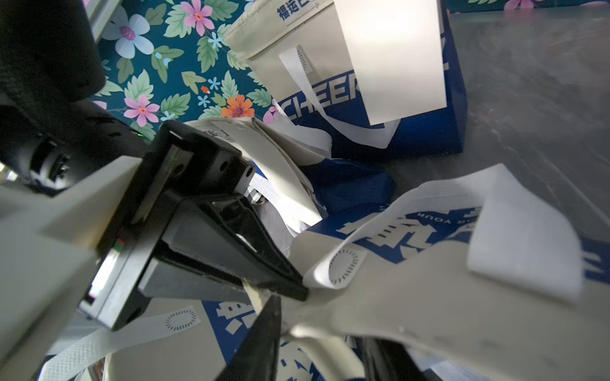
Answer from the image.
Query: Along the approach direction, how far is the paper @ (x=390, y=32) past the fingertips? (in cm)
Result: 13.8 centimetres
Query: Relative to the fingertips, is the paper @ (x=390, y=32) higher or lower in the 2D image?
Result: higher
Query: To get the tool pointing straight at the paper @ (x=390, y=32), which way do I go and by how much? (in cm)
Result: 5.8 centimetres right, then 11.3 centimetres up
